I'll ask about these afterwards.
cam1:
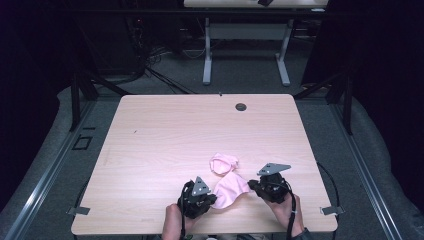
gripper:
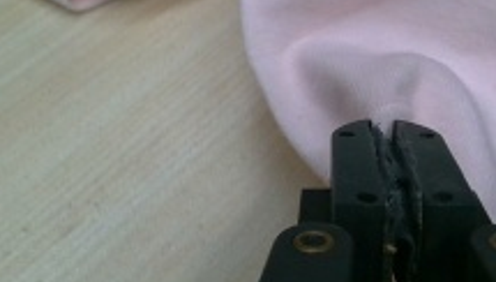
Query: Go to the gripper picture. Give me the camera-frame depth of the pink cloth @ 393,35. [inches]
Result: 4.6
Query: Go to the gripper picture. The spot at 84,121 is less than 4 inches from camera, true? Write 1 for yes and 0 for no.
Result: 0
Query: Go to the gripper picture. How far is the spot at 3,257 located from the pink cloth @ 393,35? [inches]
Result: 4.3
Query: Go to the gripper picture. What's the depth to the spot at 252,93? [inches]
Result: 6.0
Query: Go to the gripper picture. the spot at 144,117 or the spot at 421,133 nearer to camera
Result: spot at 421,133
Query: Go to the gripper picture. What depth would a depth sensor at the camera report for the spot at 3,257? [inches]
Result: 5.3
